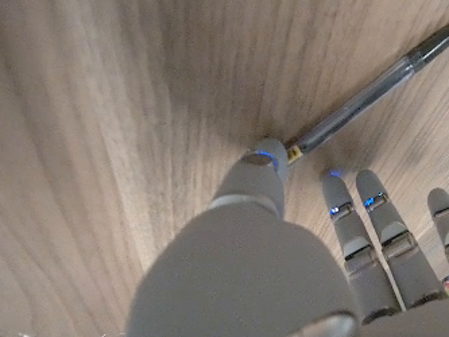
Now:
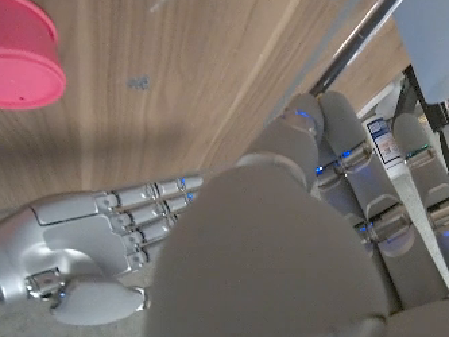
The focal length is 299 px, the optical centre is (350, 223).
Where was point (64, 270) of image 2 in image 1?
out of view
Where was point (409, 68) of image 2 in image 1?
out of view
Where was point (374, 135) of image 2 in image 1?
out of view
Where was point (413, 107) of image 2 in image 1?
out of view
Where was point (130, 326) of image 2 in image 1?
out of view
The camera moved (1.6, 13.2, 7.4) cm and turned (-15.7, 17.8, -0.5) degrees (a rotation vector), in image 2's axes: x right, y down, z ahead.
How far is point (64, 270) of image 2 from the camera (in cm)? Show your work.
Match in image 1: out of view, so can't triangulate
Depth by eye: about 27.3 cm
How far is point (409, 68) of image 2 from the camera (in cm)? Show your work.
Match in image 1: out of view, so can't triangulate
Depth by eye: about 63.1 cm
